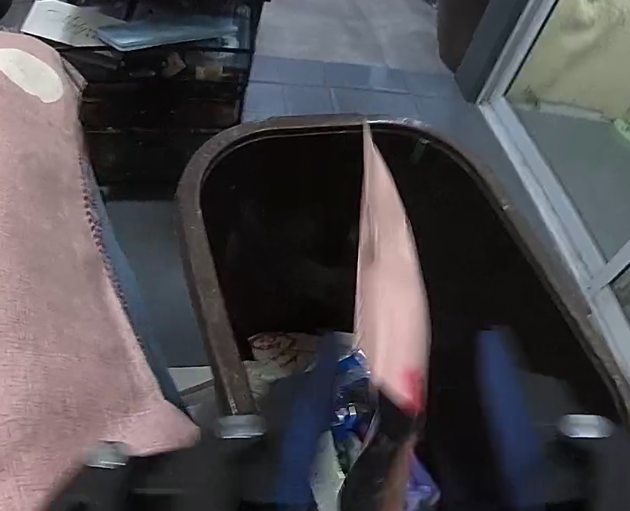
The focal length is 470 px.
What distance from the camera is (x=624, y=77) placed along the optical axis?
1.46 m

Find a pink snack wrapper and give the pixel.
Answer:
[390,290]

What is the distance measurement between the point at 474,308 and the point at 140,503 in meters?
0.30

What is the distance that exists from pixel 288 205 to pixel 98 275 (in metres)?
0.16

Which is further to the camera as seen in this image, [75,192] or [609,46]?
[609,46]

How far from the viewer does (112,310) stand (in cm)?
21.0

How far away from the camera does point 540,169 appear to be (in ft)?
4.30

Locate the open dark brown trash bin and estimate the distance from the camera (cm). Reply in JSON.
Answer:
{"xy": [202, 244], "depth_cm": 22.6}

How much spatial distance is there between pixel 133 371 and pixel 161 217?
0.86 metres

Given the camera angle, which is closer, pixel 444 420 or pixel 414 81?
pixel 444 420

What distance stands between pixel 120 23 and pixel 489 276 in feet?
2.02

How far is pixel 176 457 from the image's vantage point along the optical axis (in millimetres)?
81

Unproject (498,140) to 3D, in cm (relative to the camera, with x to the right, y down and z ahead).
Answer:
(61.9, -39.4, 146.5)

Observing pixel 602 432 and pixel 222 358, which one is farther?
pixel 222 358

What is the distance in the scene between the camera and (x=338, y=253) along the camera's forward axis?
410 millimetres

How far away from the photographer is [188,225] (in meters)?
0.23

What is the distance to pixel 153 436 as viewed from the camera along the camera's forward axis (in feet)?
0.51

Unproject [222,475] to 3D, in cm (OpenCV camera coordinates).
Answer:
(-1.7, 3.7, 7.1)

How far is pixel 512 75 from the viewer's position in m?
1.39
